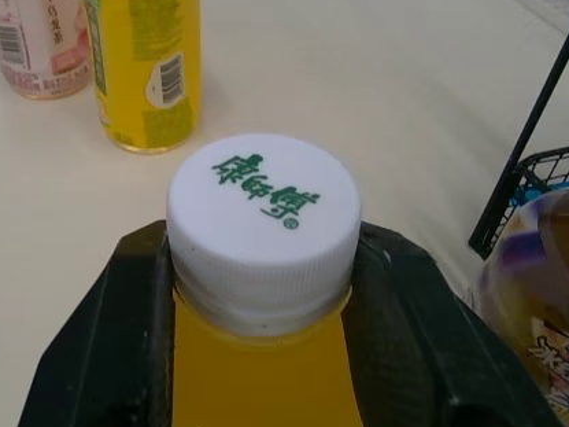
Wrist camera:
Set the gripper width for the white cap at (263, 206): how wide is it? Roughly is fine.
Width-wise, the white cap at (263, 206) comes in at 0.03 meters.
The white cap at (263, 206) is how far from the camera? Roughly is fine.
The z-distance from the camera to the white cap at (263, 206) is 0.08 meters.
